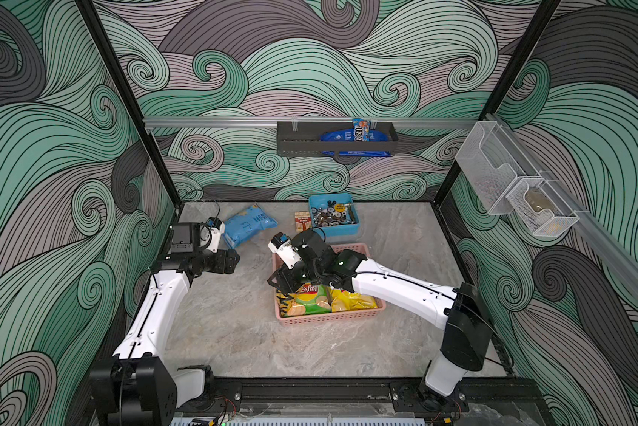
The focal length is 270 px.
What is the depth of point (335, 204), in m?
1.23
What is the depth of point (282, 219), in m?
1.21
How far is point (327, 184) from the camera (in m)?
1.22
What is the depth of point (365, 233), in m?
1.14
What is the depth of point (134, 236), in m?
0.96
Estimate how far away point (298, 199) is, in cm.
127.3
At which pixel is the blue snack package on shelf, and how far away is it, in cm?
(360, 132), 91.5 cm
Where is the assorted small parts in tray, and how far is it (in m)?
(334, 214), 1.174 m
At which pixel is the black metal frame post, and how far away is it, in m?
(146, 140), 1.003 m
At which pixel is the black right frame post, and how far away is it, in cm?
(448, 176), 116.1 cm
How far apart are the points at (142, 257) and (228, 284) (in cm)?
33.5
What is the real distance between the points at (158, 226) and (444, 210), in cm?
125.4
